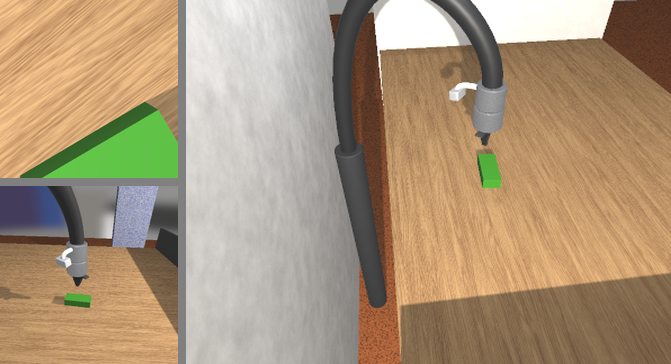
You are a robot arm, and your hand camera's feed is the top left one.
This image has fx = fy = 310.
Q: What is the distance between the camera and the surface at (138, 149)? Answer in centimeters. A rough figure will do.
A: Around 23 cm
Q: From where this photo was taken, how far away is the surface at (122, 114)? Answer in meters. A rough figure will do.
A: Around 0.26 m
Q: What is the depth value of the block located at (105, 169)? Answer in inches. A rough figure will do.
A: Around 9 in
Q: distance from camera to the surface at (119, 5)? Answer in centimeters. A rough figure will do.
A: Around 25 cm
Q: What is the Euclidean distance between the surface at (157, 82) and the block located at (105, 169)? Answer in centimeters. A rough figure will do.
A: Around 8 cm
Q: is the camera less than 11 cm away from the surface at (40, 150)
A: No
